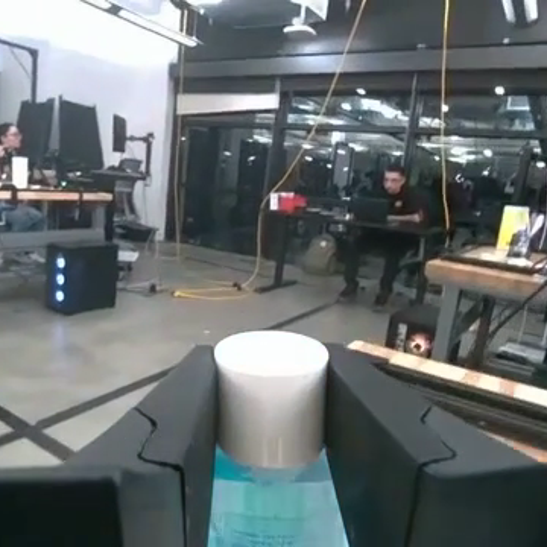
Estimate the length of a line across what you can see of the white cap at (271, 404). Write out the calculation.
Actual size ~ 2.6 cm
Edges: (271, 331), (271, 468)
Apparent size = 468 - 331 = 137 px
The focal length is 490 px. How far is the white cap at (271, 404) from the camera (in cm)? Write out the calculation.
Distance from the camera = focal length * actual size / apparent size = 490 * 2.6 / 137 = 9.3 cm
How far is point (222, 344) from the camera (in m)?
0.098
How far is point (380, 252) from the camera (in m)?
3.902
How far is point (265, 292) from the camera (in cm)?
438.5
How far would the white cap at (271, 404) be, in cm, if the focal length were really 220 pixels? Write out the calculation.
Distance from the camera = focal length * actual size / apparent size = 220 * 2.6 / 137 = 4.2 cm
